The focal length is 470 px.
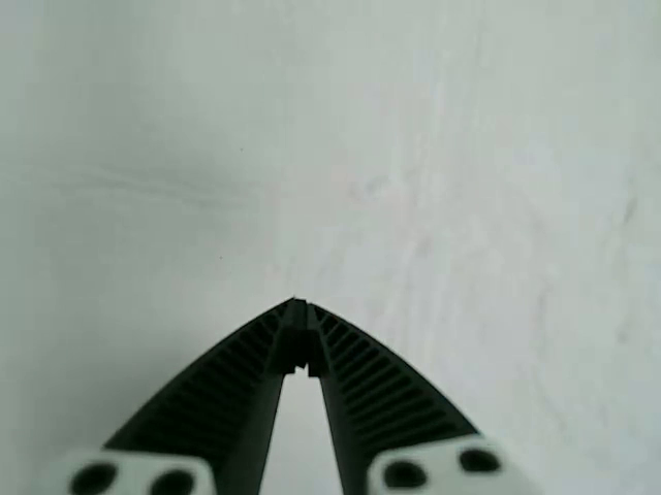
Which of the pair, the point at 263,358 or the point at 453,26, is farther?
the point at 453,26

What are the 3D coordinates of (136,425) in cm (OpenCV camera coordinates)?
(-3.4, 3.2, 8.4)

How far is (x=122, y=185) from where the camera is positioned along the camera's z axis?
217 mm

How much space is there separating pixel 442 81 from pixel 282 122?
0.069 meters

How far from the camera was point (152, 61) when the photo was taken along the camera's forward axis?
21.4cm

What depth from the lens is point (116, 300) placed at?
0.715 ft

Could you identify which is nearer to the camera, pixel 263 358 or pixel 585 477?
pixel 263 358

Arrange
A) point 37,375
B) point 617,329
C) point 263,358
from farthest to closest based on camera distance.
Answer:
point 37,375 → point 617,329 → point 263,358

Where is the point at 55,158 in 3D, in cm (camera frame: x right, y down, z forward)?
(-13.0, -4.2, 22.3)

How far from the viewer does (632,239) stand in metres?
0.181

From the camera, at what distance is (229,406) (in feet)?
0.297

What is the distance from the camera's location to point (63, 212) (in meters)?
0.222

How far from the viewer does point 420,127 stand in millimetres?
194

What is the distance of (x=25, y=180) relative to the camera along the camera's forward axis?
0.225 metres

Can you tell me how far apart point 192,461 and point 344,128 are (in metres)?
0.153

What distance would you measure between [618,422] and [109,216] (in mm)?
234

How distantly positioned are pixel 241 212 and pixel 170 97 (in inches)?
2.45

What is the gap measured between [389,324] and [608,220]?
0.095 metres

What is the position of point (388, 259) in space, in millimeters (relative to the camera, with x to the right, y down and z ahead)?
(25, 5, 197)

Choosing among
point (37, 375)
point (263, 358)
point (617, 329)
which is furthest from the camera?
point (37, 375)

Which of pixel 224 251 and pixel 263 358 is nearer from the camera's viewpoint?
pixel 263 358

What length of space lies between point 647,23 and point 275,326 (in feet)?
0.606

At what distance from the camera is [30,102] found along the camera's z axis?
8.83 inches
